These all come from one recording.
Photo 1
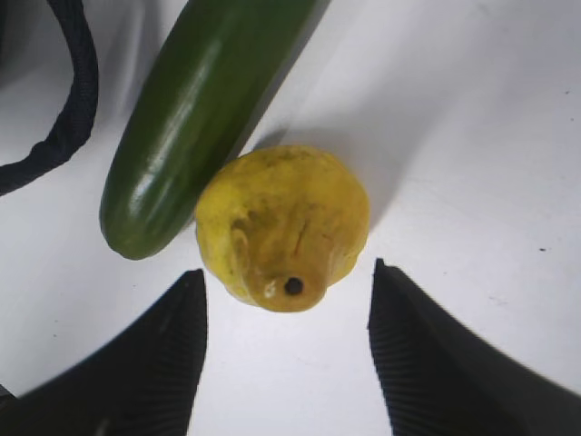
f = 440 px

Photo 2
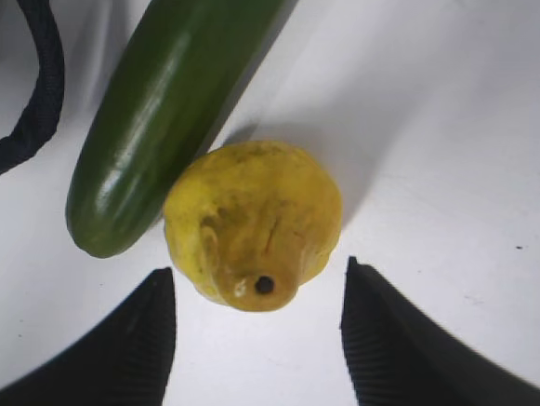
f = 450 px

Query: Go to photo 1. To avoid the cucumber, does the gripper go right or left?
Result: Right
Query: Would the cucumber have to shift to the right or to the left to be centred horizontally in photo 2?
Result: Right
